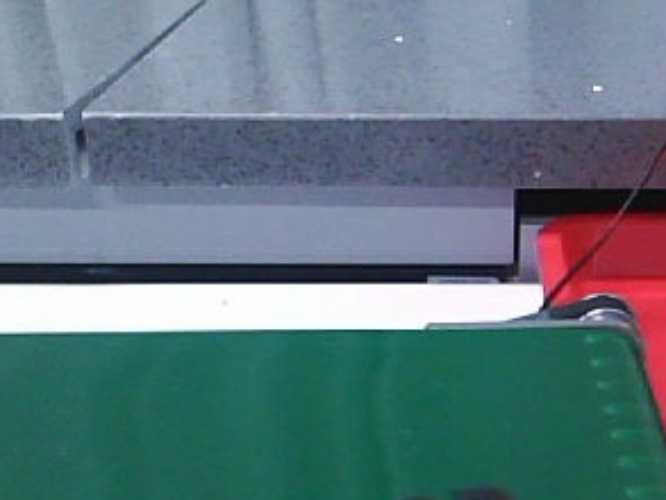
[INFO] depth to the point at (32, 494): 33cm.
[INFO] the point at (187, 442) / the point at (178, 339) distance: 7cm.
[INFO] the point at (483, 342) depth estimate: 39cm.
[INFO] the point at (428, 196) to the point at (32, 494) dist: 31cm.
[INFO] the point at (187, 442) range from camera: 35cm.
